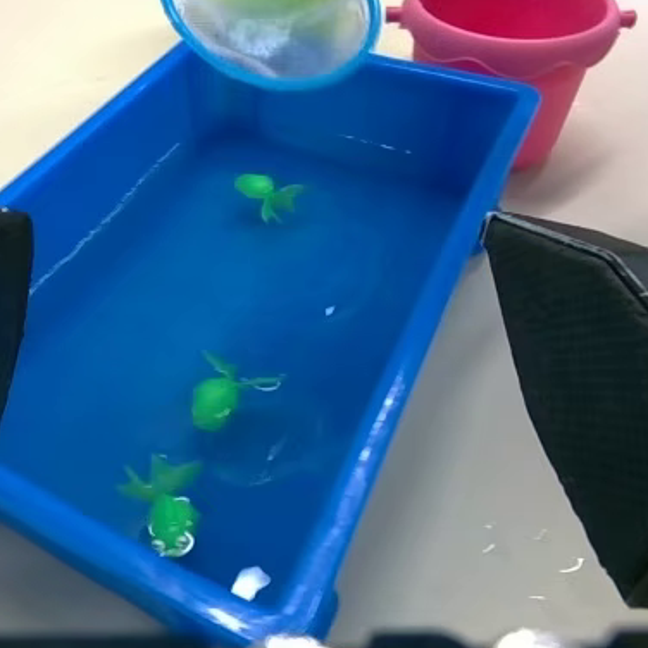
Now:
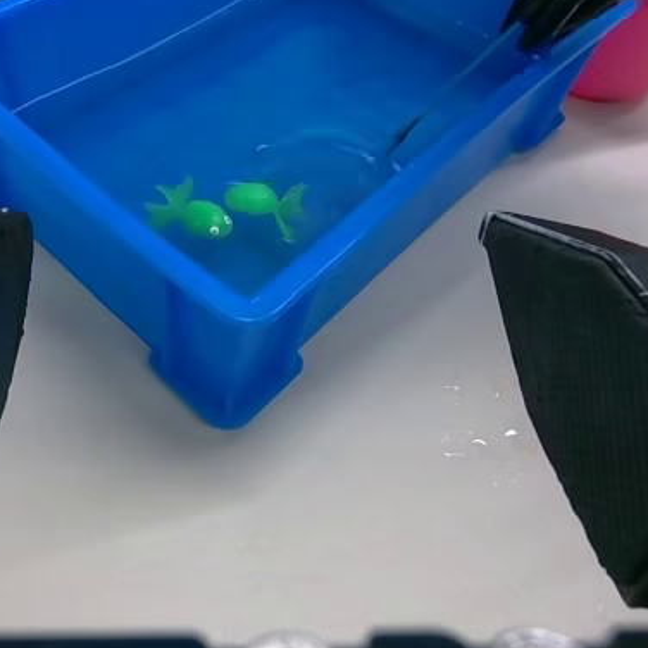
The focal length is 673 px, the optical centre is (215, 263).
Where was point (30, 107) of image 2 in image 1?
out of view
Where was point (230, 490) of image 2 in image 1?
out of view
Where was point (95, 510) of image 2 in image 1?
out of view
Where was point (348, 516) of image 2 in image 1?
out of view
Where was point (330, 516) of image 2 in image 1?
out of view
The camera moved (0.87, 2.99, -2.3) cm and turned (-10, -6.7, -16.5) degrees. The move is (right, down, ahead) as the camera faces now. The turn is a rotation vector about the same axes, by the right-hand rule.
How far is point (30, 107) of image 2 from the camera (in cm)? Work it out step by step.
Same point in image 1: out of view, so can't triangulate
Estimated depth: about 30.0 cm
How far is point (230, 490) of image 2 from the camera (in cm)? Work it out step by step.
Same point in image 1: out of view, so can't triangulate
Estimated depth: about 21.7 cm
